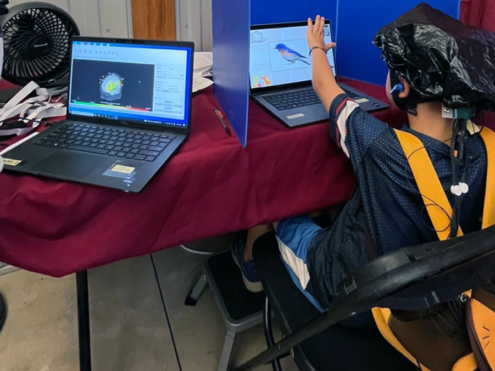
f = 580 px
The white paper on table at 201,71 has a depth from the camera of 5.8 ft.
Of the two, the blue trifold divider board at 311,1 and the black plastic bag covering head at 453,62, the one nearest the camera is the black plastic bag covering head.
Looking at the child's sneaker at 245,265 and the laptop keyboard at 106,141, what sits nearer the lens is the laptop keyboard.
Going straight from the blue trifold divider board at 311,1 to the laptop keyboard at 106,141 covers 2.8 ft.
